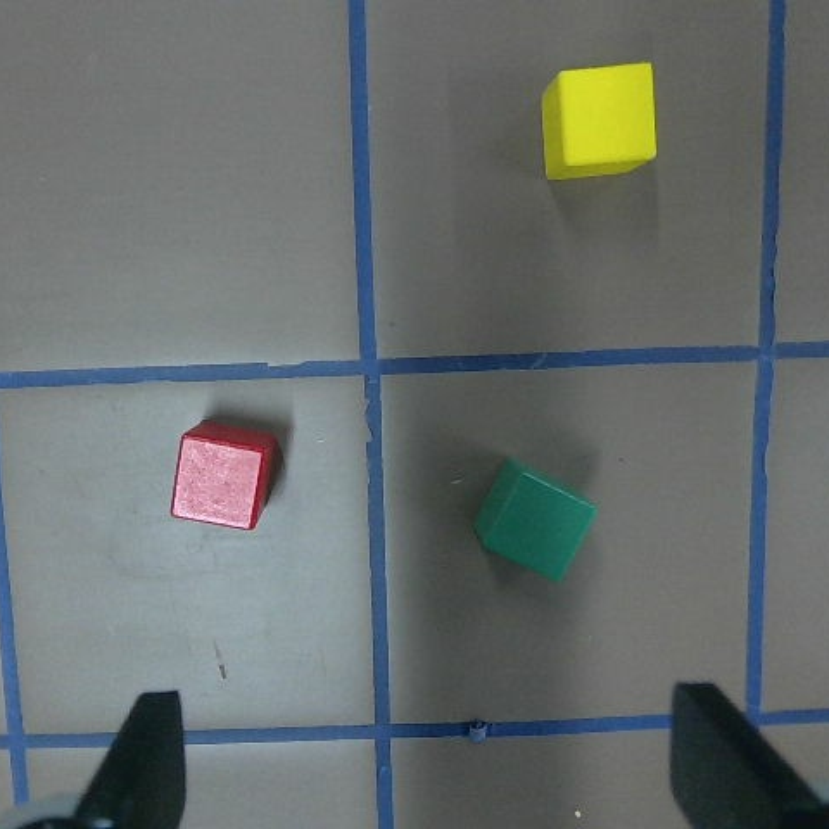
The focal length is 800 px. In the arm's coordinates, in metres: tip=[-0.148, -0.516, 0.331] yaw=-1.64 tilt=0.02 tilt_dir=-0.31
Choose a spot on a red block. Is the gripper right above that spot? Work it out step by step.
Red block: at (225, 461)
Where the gripper would land: (380, 459)
Error right in the picture ≈ -0.088 m
Error up in the picture ≈ 0.007 m
Picture right, in the arm's axes = (cos(yaw), sin(yaw)) = (cos(-1.64), sin(-1.64)) = (-0.069, -0.998)
Picture up, in the arm's axes = (-sin(yaw), cos(yaw)) = (0.998, -0.069)
Move = error right * picture right + error up * picture up = -0.088 * (-0.069, -0.998) + 0.007 * (0.998, -0.069) = (0.013, 0.087) m
Target = tip + move = (-0.148, -0.516) + (0.013, 0.087) = (-0.135, -0.429) m
Distance to move = sqrt(0.013^2 + 0.087^2) = 0.088 m
Lined up (within 0.02 m)? 0.088 >= 0.02, so no
